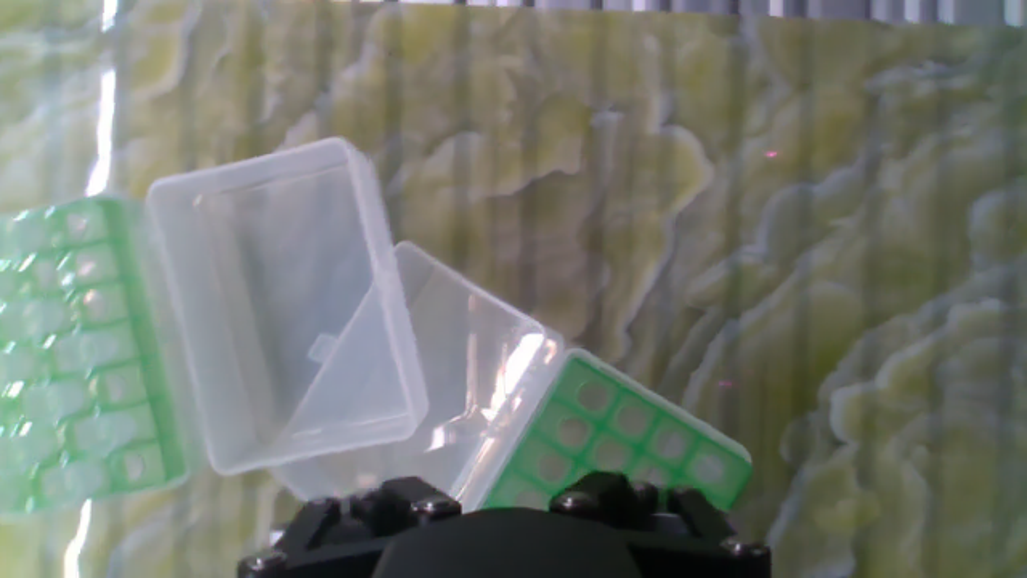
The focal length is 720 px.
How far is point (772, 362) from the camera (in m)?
0.424
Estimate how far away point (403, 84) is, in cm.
42.3
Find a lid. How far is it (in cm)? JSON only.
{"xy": [268, 222], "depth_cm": 42.4}
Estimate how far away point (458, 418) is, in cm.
42.2
